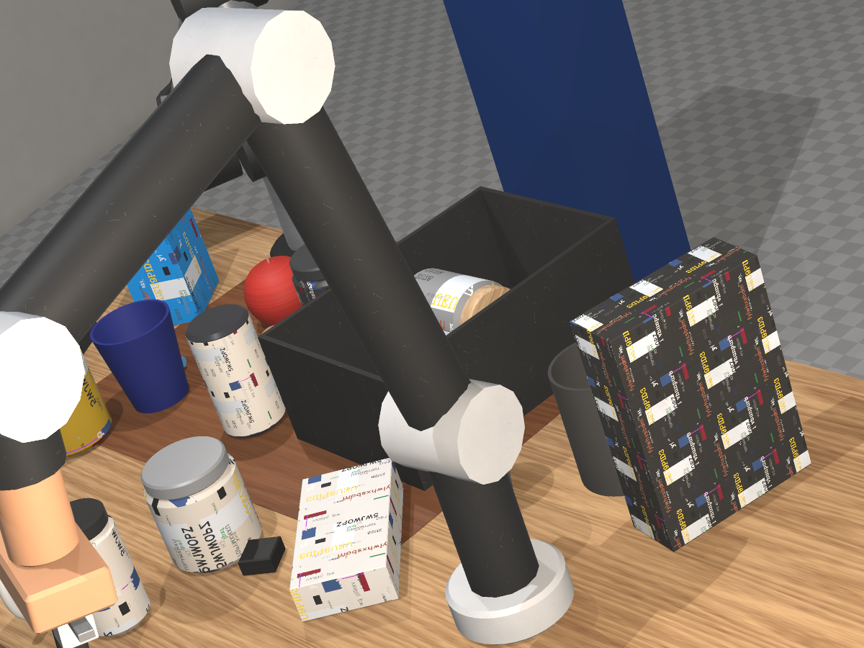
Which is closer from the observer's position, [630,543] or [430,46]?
[630,543]

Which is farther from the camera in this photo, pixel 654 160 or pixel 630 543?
pixel 654 160

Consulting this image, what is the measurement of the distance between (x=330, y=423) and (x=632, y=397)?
1.391ft

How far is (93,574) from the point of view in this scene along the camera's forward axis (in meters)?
1.372

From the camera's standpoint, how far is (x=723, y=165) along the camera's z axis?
14.143 feet

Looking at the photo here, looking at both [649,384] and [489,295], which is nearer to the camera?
[649,384]

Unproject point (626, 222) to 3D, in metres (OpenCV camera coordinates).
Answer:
(0.318, -0.165, 3.516)

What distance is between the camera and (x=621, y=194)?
3495 mm

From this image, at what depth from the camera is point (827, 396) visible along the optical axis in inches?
75.07

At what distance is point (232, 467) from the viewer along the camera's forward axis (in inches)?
76.65

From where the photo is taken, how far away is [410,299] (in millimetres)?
1598

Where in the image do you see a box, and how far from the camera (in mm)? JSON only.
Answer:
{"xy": [348, 540], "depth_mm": 1869}

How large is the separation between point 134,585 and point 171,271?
0.554 meters

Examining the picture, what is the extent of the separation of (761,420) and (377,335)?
14.50 inches

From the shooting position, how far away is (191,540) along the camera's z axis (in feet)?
6.355

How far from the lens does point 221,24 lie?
147.2cm

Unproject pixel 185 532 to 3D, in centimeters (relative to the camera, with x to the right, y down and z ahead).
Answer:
(-22.1, 18.7, 193.3)

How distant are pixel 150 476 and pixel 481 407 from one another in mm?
417
